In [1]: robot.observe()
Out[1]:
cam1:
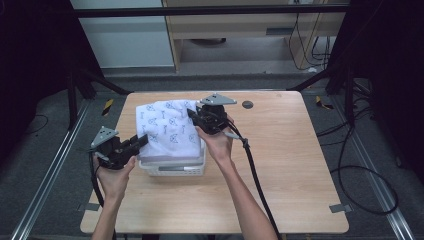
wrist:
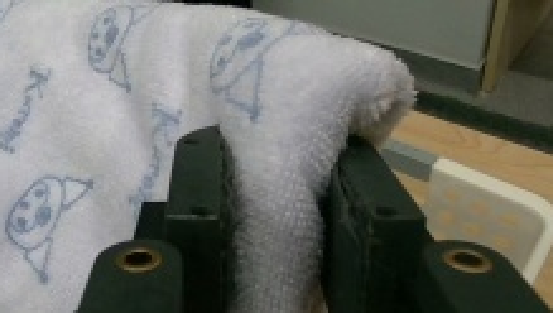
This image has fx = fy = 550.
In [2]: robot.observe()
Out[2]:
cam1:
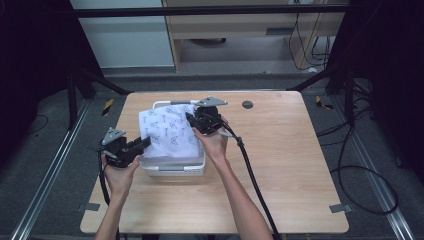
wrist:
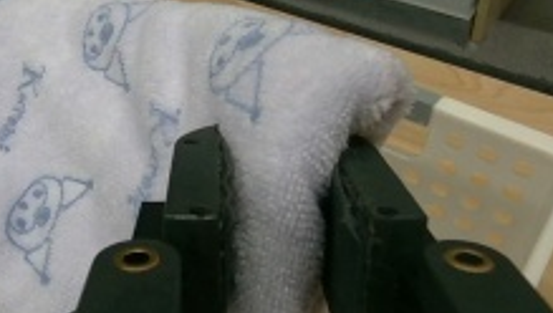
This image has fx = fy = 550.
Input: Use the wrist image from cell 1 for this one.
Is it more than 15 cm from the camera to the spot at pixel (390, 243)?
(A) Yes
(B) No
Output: B
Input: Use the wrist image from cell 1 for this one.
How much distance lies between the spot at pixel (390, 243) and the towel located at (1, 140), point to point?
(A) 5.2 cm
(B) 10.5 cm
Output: B
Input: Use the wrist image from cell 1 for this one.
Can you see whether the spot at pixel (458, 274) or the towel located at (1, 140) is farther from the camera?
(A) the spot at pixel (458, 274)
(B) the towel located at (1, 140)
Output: B
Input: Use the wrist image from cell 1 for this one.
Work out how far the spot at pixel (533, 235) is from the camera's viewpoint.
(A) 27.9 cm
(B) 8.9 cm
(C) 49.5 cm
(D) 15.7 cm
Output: A
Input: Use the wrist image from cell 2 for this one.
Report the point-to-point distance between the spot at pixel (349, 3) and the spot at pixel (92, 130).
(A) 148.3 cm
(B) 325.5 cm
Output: A
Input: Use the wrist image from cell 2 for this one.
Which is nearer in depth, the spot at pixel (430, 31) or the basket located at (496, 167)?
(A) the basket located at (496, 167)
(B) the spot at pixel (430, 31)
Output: A
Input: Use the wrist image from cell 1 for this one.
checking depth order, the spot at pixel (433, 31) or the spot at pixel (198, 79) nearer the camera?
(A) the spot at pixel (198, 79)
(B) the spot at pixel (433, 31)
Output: A
